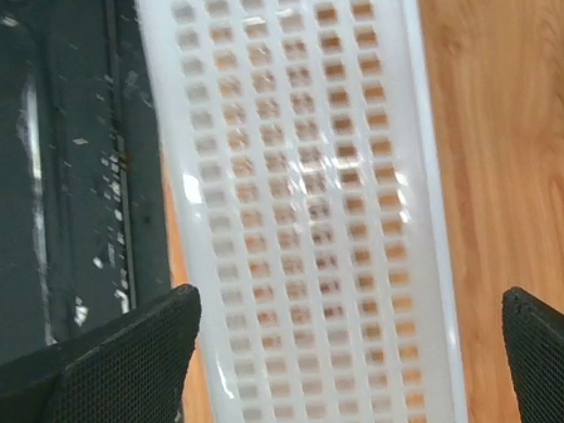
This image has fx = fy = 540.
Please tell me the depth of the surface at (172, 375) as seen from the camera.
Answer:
13.5cm
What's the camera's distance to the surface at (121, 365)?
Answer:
10.9cm
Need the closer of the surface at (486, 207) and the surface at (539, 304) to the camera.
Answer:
the surface at (539, 304)
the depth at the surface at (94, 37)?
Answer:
50.8cm
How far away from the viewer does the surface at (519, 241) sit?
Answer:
47.6cm
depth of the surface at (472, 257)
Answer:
47.5cm
